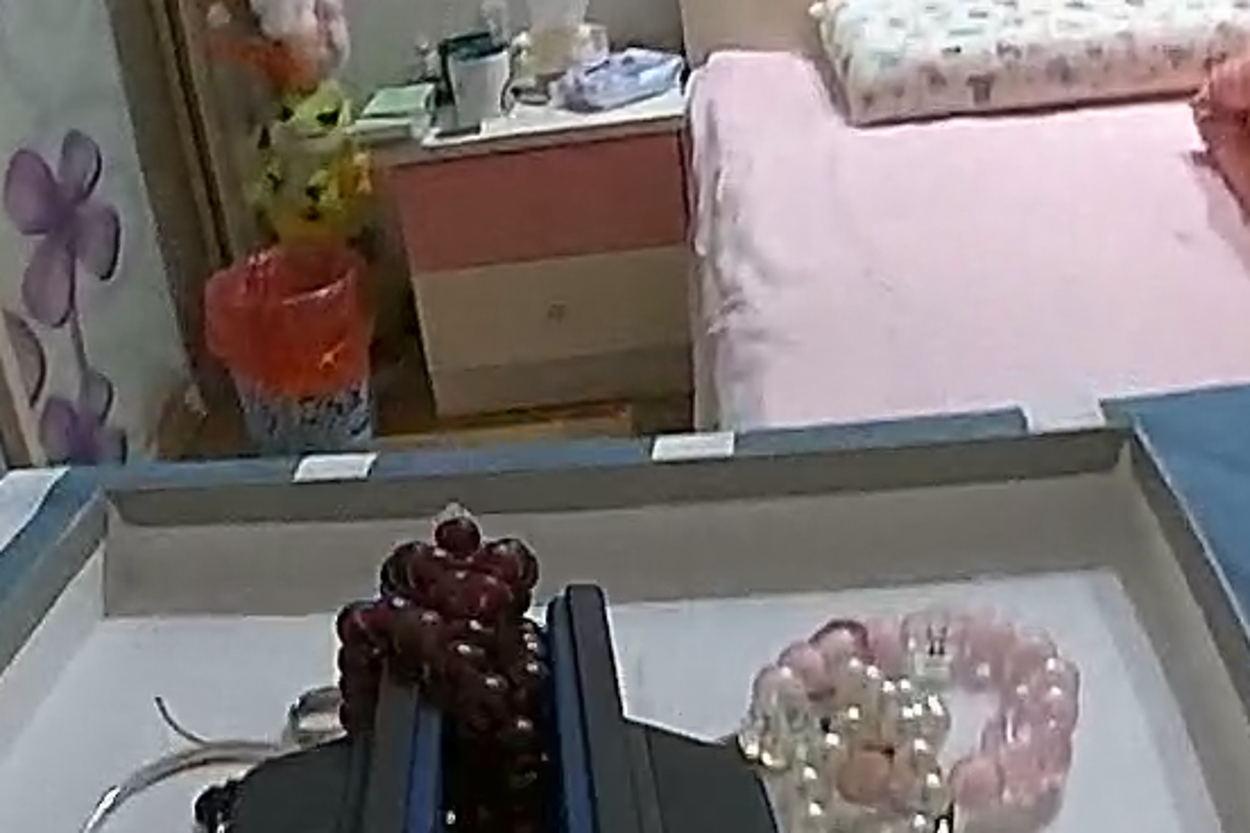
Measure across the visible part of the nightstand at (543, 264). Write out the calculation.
True span ≈ 47.0 cm
Edge pixels: (528, 106), (558, 403)
Apparent span = √((558 − 528)² + (403 − 106)²) = 299 px
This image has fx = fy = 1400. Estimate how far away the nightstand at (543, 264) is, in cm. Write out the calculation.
Depth = focal length × true span / apparent span = 1400 × 47.0 / 299 = 220.1 cm
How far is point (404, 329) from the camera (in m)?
2.306
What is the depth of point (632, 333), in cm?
213.9
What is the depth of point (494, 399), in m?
2.217
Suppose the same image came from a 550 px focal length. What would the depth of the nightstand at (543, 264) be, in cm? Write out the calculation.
Depth = focal length × true span / apparent span = 550 × 47.0 / 299 = 86.5 cm
